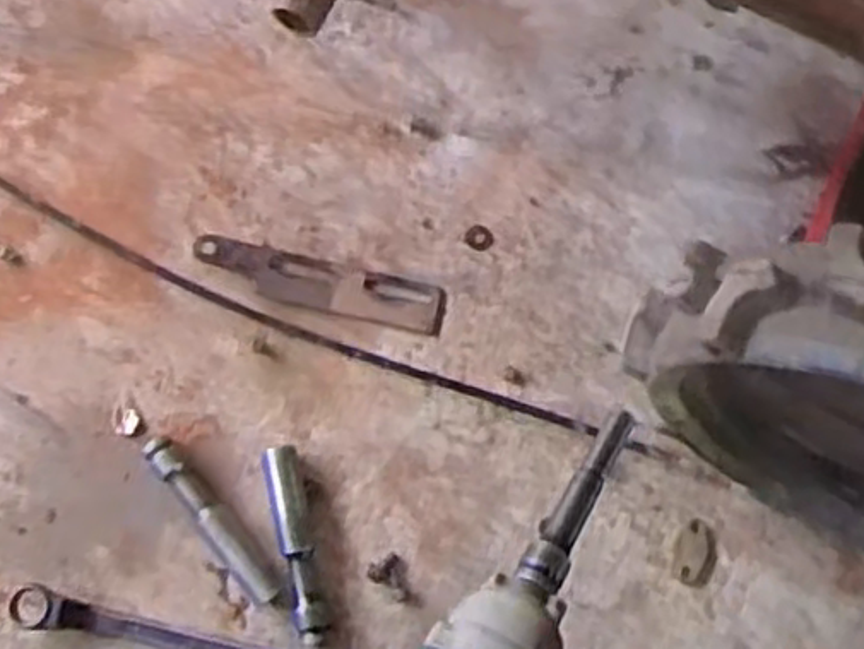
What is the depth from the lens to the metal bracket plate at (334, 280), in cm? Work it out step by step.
Edge pixels: (193, 254), (446, 313)
Physical size parallel to the image plane ≈ 17.8 cm
Size in pixels = √((446 − 193)² + (313 − 254)²) = 260 px
Focal length ≈ 1120 px
Distance = focal length × physical size ÷ size in pixels = 1120 × 17.8 ÷ 260 = 76.7 cm
